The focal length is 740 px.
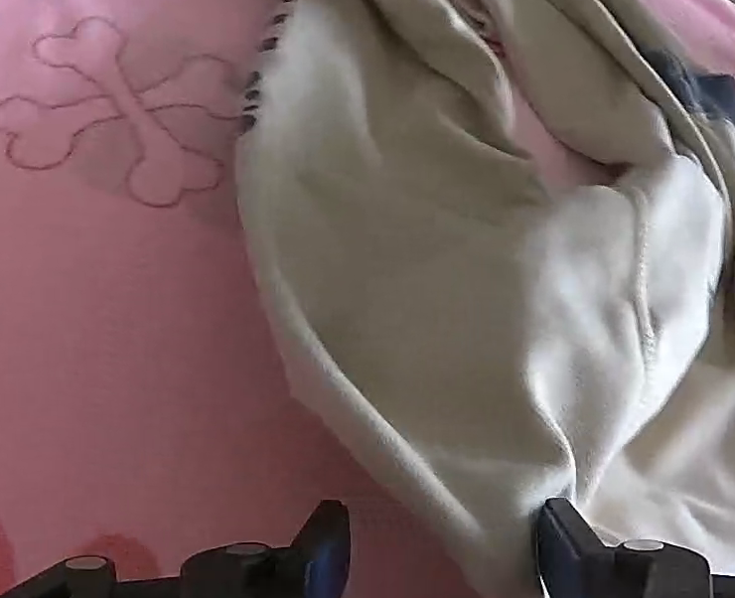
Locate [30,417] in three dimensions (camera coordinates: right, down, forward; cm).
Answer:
(-8.6, 2.8, 17.2)

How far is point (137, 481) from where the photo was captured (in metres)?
0.18

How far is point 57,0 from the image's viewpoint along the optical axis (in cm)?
24.7

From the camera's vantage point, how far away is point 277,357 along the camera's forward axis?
0.21 meters

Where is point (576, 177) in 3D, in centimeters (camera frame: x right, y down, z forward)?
(9.0, -5.4, 31.1)

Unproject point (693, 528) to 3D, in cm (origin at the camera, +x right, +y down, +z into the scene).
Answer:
(11.0, 7.8, 22.6)

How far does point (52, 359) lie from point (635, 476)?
0.597ft

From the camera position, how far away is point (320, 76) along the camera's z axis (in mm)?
262

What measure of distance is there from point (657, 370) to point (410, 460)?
93 mm

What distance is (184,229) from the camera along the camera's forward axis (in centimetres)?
22.0

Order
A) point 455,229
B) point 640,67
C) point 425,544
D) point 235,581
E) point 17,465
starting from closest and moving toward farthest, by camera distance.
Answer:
point 235,581, point 17,465, point 425,544, point 455,229, point 640,67

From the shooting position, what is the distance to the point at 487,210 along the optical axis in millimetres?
245

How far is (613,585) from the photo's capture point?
0.10 meters

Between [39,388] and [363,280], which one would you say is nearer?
[39,388]

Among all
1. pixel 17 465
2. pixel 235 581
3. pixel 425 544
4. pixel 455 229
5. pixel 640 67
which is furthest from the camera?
pixel 640 67

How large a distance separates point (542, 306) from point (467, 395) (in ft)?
0.10

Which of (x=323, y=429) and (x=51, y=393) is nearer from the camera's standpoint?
(x=51, y=393)

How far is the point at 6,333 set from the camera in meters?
0.18

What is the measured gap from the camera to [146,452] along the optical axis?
0.593 feet

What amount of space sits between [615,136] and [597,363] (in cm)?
15.9

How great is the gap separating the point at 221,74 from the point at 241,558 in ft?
0.67

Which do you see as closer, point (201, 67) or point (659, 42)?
point (201, 67)

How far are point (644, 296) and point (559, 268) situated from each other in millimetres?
35
